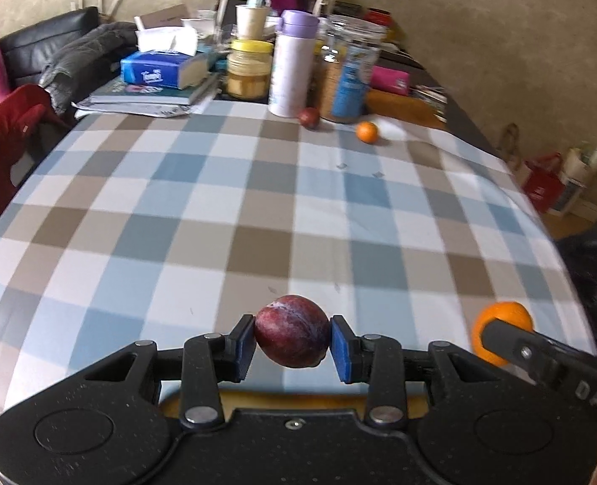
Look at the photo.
The distance from the camera to the spot at pixel (x=359, y=105) is 51.5 cm.
Along the camera's viewing axis, the spot at pixel (x=267, y=210) is 36.1 cm out.
Checking the spot at pixel (x=123, y=36) against the spot at pixel (x=426, y=205), the one with less depth is the spot at pixel (x=426, y=205).
The spot at pixel (x=213, y=216) has a depth from the camera of 34.1 cm.
